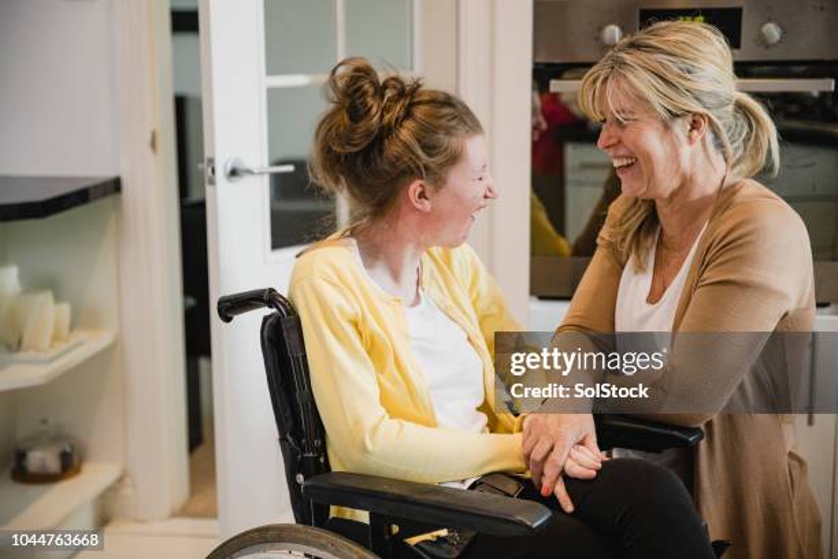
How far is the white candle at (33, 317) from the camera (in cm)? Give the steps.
Edge pixels: (35, 291), (35, 351)
Real size ~ 11.3 cm
Apparent size = 351 - 291 = 60 px
Focal length ~ 1180 px
Distance = focal length * real size / apparent size = 1180 * 11.3 / 60 = 222.2 cm
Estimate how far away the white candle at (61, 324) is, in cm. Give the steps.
Edge pixels: (63, 301), (61, 341)
Real size ~ 7.9 cm
Apparent size = sqrt((63 - 61)**2 + (341 - 301)**2) = 40 px
Distance = focal length * real size / apparent size = 1180 * 7.9 / 40 = 233.1 cm
